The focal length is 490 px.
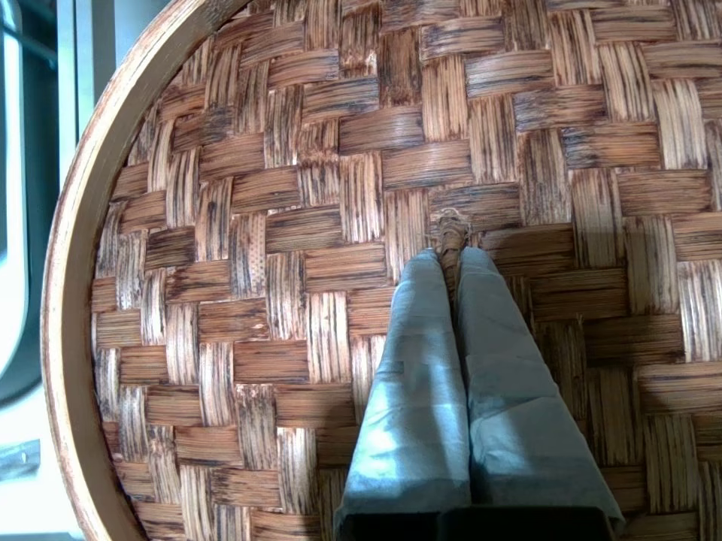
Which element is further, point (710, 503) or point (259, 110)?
point (259, 110)

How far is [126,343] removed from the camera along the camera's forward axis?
0.184 m

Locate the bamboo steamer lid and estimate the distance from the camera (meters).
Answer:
(599, 187), 0.141 meters

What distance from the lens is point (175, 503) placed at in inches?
6.78

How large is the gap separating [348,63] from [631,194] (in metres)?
0.103

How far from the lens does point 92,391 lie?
185mm

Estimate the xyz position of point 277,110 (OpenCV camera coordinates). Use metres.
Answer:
(-0.029, -0.057, 0.175)

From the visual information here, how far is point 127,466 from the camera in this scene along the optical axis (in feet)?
0.586

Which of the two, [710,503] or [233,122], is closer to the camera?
[710,503]

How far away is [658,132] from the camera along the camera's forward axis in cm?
13.8

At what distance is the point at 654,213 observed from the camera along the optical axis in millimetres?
136

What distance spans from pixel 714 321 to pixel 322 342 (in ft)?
0.391

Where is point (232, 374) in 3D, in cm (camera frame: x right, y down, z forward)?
(-4.3, 3.6, 17.0)

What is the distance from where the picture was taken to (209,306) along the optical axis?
175 millimetres

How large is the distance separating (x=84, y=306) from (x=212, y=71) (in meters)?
0.099

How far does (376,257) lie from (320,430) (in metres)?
0.059

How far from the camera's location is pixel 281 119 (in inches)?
6.86
